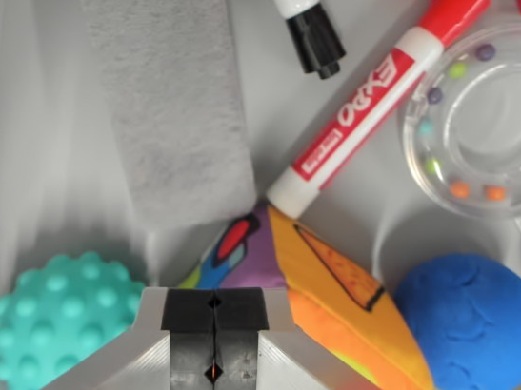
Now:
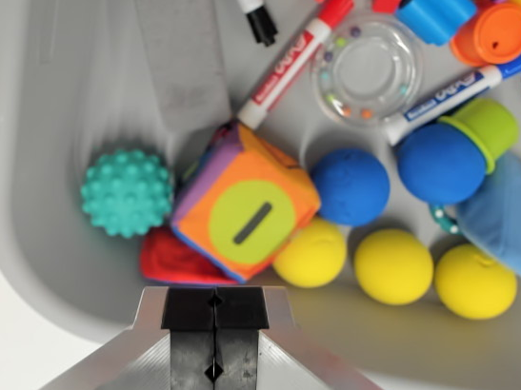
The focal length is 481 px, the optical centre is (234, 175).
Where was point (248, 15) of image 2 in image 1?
[291, 22]
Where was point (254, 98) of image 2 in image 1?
[298, 167]
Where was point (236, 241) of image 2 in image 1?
out of view
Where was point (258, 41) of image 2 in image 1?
[308, 70]
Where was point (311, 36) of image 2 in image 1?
[408, 60]
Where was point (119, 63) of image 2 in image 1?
[62, 105]
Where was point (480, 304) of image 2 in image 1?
out of view
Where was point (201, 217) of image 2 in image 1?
out of view
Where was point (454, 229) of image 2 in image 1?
out of view
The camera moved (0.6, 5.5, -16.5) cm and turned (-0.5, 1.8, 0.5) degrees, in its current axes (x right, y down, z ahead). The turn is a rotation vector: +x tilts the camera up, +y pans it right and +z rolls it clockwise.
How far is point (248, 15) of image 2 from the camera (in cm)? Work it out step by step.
In image 1: (291, 22)
Lens distortion: small
Without the rotation = (291, 22) rotated by (0.5, -1.8, -0.5) degrees = (275, 17)
Shift in x = 275 - 248 = 27 px
Pixels from centre = 275 - 234 = 41 px
Depth = (focal length * move right - pixels from centre * move ahead) / shift = (481 * 0.6 - 41 * (-16.5)) / 27 = (288.6 - (-676.5)) / 27 = 965.1 / 27 = 35.7 cm
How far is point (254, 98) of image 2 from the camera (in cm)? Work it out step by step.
In image 1: (298, 167)
Lens distortion: small
Without the rotation = (298, 167) rotated by (0.5, -1.8, -0.5) degrees = (283, 162)
Shift in y = 162 - 98 = 64 px
Pixels from centre = 162 - 175 = -13 px
Depth = (focal length * move down - pixels from centre * move ahead) / shift = (481 * 5.5 - (-13) * (-16.5)) / 64 = (2645.5 - 214.5) / 64 = 2431 / 64 = 38.0 cm
